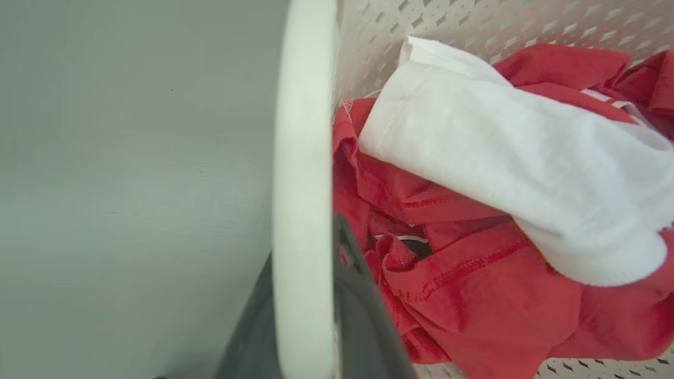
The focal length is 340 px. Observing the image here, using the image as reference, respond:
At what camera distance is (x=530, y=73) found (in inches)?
7.18

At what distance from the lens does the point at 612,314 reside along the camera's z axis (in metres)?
0.147

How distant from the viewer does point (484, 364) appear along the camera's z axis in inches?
6.15

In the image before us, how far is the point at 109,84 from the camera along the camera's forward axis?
31.2 cm

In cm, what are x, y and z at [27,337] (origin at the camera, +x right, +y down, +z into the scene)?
(-28.3, 13.5, 26.7)

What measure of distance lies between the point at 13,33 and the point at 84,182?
0.526 ft

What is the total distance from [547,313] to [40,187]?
392 mm

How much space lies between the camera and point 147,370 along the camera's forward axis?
299mm

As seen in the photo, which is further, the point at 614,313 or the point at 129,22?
the point at 129,22

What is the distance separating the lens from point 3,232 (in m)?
0.268

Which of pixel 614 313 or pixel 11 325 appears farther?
pixel 11 325

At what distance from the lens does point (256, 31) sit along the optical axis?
1.111 feet

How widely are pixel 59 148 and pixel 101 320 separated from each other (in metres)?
0.167

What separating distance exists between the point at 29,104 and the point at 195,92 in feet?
0.506

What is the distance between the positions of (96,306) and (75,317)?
2.0 cm

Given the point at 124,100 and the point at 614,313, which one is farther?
the point at 124,100

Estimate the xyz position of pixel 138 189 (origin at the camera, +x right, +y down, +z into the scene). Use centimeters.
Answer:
(-18.8, -0.1, 30.4)

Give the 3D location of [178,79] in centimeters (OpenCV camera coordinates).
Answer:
(-15.7, -11.0, 32.6)

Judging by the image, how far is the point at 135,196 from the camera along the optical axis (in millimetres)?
302

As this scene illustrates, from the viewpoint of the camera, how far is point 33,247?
0.893ft

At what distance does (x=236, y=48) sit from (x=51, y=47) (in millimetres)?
176
